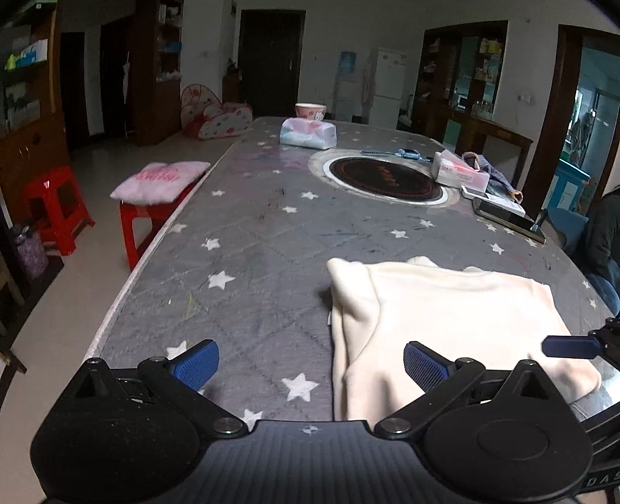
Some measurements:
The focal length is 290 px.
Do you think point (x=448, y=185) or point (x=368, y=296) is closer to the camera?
point (x=368, y=296)

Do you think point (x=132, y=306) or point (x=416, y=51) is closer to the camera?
point (x=132, y=306)

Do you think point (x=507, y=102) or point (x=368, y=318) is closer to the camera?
point (x=368, y=318)

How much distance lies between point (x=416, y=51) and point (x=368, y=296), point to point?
around 531.5 centimetres

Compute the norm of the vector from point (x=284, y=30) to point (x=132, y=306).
around 503.1 centimetres

